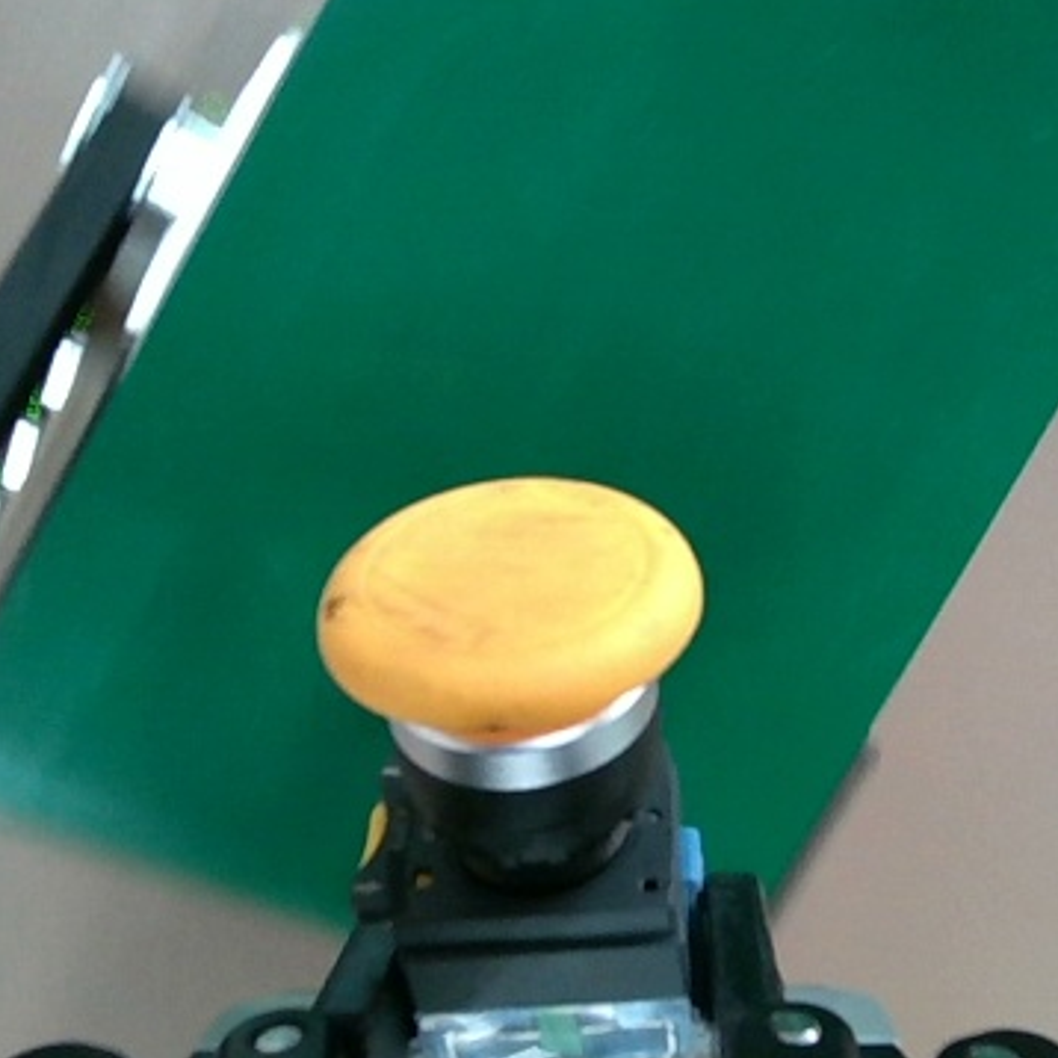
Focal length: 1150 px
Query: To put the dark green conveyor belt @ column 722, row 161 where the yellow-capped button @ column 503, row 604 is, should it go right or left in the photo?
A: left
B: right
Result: A
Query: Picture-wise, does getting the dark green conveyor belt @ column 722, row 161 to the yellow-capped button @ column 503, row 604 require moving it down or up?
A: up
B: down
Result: B
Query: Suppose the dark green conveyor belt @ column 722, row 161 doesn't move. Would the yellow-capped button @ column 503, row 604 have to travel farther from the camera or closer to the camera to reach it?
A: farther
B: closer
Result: A
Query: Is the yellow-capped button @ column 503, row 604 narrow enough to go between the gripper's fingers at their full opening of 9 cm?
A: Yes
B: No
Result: A
